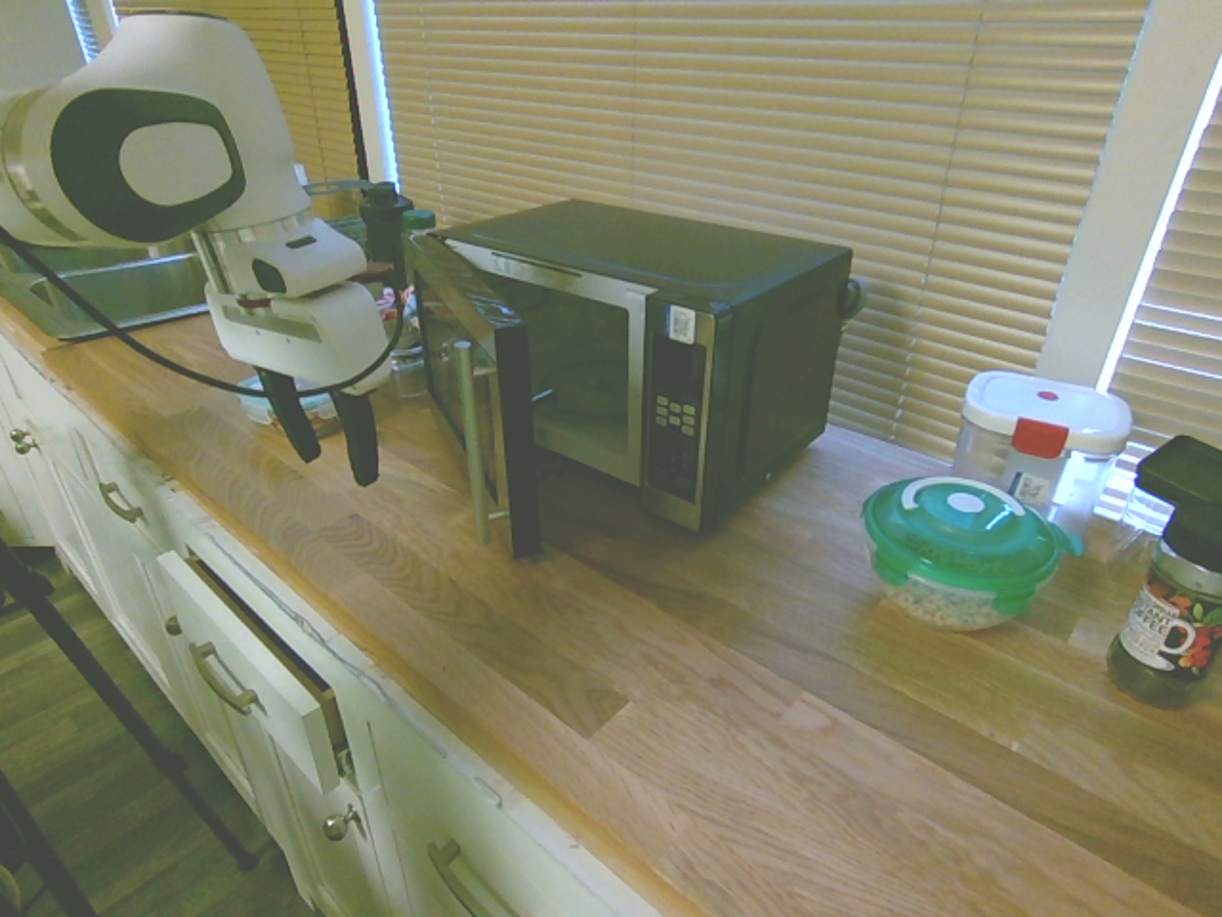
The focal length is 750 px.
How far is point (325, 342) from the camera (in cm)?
54.4
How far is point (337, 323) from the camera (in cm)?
52.5
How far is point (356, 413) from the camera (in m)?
0.596
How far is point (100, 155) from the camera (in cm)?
41.6
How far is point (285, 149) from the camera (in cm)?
53.0
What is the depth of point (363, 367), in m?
0.545
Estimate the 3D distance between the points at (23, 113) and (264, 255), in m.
0.143
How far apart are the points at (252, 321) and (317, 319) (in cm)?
11.6
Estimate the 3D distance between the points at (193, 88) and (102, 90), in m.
0.059
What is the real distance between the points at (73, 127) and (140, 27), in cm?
9.7
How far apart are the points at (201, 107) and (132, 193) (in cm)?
7.2
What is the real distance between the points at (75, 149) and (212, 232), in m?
0.112
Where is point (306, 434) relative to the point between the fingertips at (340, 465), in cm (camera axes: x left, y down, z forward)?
3.5, -2.7, 1.2
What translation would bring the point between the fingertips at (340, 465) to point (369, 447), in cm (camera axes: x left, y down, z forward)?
-3.9, -1.5, -4.2
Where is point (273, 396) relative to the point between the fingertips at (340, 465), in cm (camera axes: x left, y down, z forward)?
5.5, -6.0, -1.0
